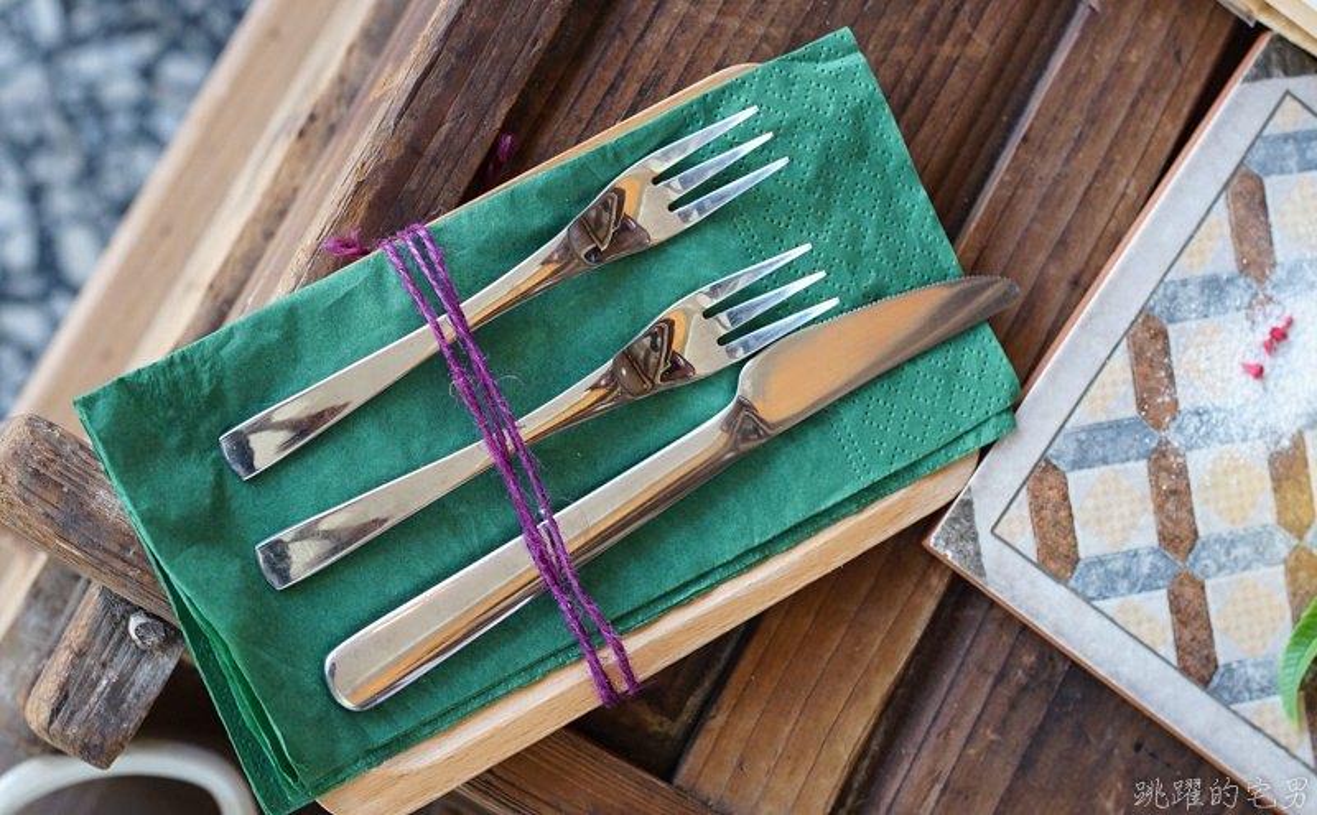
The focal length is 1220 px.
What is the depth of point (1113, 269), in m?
0.37
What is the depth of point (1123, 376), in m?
0.37
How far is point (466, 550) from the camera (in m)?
0.33
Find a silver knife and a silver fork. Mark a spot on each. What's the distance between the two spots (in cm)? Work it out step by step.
Silver knife: pixel (660, 479), depth ≈ 33.3 cm
Silver fork: pixel (583, 402), depth ≈ 33.2 cm
Offset across the image ≈ 3.0 cm
Depth offset = 33.3 - 33.2 = 0.1 cm
Distance = sqrt(offset across the image^2 + depth offset^2) = sqrt(3.0^2 + 0.1^2) = 3.0 cm
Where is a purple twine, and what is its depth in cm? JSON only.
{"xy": [501, 455], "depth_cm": 32.4}
